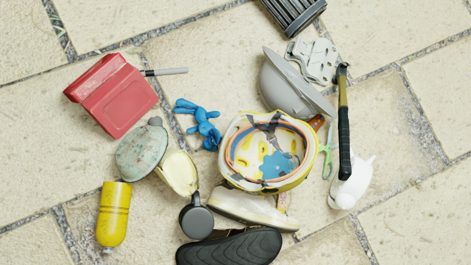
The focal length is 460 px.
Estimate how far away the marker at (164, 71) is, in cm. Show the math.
Opposite edges: (141, 73), (188, 70)
Actual span across the line of sight ≈ 12.3 cm
Span in the image = √((188 − 141)² + (73 − 70)²) = 47 px
Distance from the camera = focal length × actual span ÷ span in the image = 460 × 12.3 ÷ 47 = 120.4 cm
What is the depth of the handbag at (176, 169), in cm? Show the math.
Opposite edges: (163, 156), (198, 188)
Actual span across the line of sight ≈ 11.4 cm
Span in the image = √((198 − 163)² + (188 − 156)²) = 47 px
Distance from the camera = focal length × actual span ÷ span in the image = 460 × 11.4 ÷ 47 = 111.6 cm
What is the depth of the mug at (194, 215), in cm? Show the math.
Opposite edges: (192, 194), (212, 230)
Actual span across the line of sight ≈ 10.0 cm
Span in the image = √((212 − 192)² + (230 − 194)²) = 41 px
Distance from the camera = focal length × actual span ÷ span in the image = 460 × 10.0 ÷ 41 = 112.2 cm
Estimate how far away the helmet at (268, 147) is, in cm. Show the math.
Opposite edges: (218, 151), (318, 151)
Actual span across the line of sight ≈ 24.3 cm
Span in the image = 318 − 218 = 100 px
Distance from the camera = focal length × actual span ÷ span in the image = 460 × 24.3 ÷ 100 = 111.8 cm
